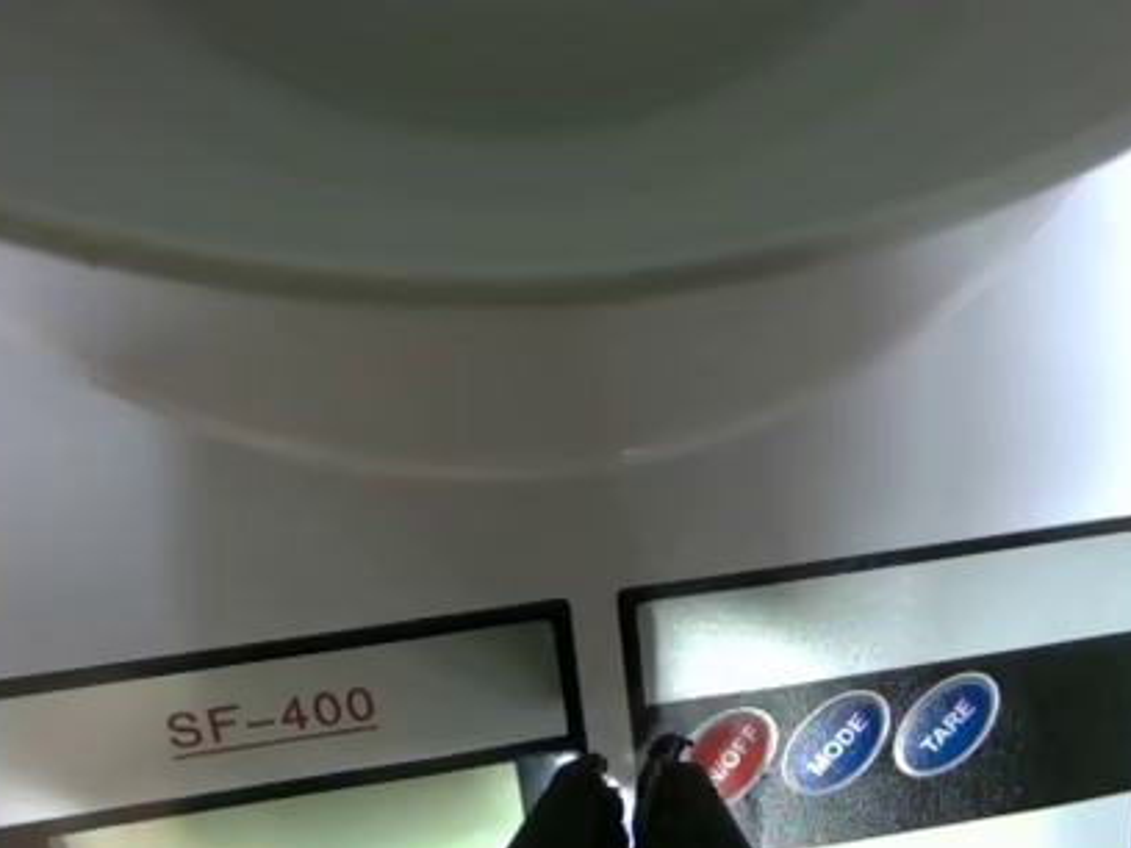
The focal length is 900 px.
est. length of the TARE button at pixel x=946, y=724 (cm) = 1.6
